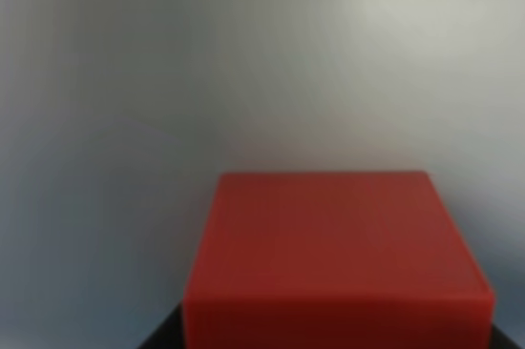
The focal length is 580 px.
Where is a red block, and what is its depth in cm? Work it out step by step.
Pixel: (334, 279)
Opposite edges: (189, 280), (485, 280)
Apparent span = 485 − 189 = 296 px
Real span ≈ 4.2 cm
Distance = focal length × real span ÷ apparent span = 580 × 4.2 ÷ 296 = 8.2 cm
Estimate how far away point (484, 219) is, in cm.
11.4
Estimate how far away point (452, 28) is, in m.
0.101
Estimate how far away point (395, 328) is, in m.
0.082
